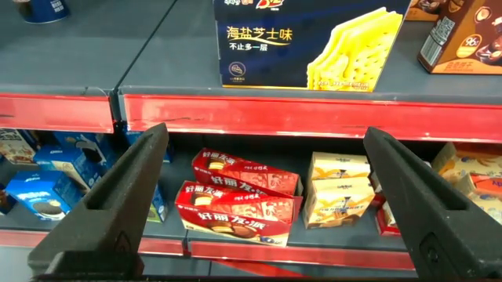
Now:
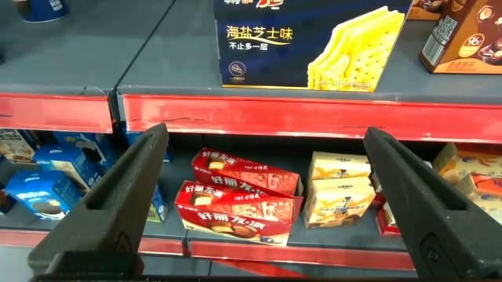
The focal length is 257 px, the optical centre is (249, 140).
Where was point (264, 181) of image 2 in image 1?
[264, 181]
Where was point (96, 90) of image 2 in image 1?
[97, 90]
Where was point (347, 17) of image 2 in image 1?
[346, 18]
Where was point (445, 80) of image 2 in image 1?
[444, 80]
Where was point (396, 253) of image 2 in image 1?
[396, 253]
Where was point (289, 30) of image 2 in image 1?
[288, 31]
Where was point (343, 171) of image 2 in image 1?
[343, 172]
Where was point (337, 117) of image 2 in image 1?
[336, 116]
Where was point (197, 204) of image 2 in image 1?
[197, 204]
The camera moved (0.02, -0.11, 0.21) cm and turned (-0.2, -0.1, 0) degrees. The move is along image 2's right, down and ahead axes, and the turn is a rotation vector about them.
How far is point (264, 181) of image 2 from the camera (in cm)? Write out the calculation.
Same point in image 1: (264, 181)
Lens distortion: small
Corrected for the turn = (264, 181) rotated by (0.2, 0.1, 0) degrees = (264, 180)
Parallax in y = 180 - 181 = -1 px, too small to triangulate
Depth by eye ≈ 54.2 cm
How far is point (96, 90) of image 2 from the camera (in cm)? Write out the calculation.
Same point in image 1: (97, 90)
Lens distortion: small
Corrected for the turn = (97, 90) rotated by (0.2, 0.1, 0) degrees = (98, 89)
Parallax in x = 98 - 96 = 2 px, too small to triangulate
Depth by eye ≈ 27.9 cm
